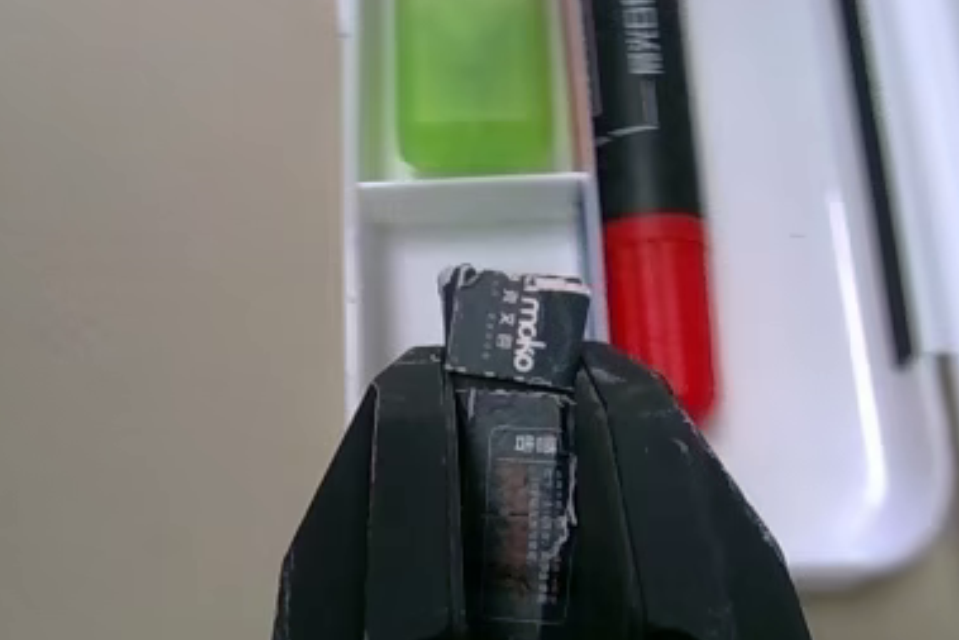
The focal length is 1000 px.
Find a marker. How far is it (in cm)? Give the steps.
Location: (656, 249)
Edges: (589, 84), (685, 75)
Size in pixels = √((685 − 589)² + (84 − 75)²) = 96 px
Actual size ≈ 1.5 cm
Distance = focal length × actual size ÷ size in pixels = 1000 × 1.5 ÷ 96 = 15.6 cm
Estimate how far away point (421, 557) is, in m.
0.085
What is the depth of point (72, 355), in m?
0.167
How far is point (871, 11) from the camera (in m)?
0.165
